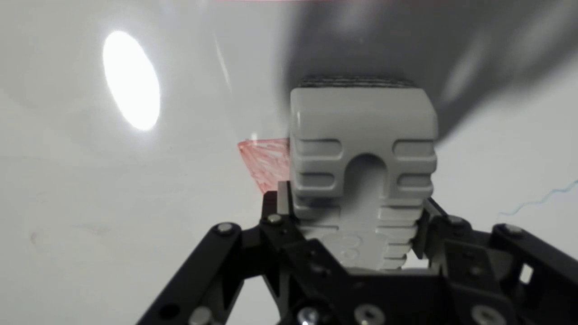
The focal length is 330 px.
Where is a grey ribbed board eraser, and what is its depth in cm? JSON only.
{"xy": [364, 127], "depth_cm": 12.2}
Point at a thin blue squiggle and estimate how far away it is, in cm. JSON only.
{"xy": [554, 191], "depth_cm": 20.7}
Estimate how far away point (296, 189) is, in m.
0.13
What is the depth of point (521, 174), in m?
0.20
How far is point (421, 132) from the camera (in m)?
0.12
